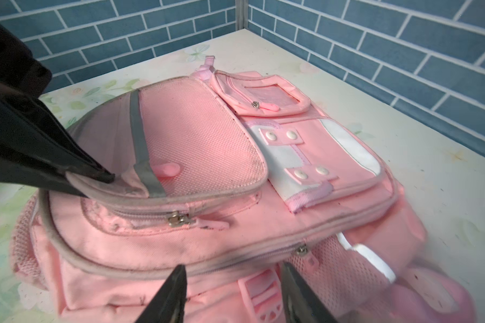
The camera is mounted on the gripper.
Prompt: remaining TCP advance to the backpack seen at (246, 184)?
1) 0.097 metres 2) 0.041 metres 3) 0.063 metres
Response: 3

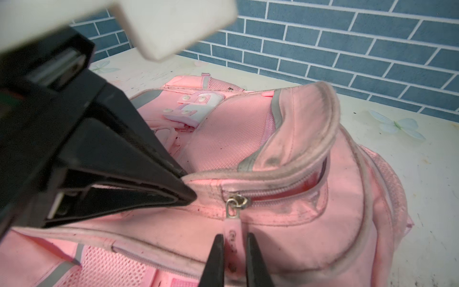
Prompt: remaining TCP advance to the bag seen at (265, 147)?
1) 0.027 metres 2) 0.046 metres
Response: 1

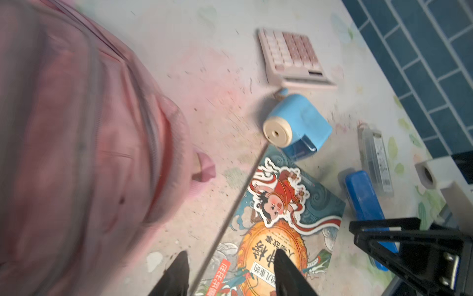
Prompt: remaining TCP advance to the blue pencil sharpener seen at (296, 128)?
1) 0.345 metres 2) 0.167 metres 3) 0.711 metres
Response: 2

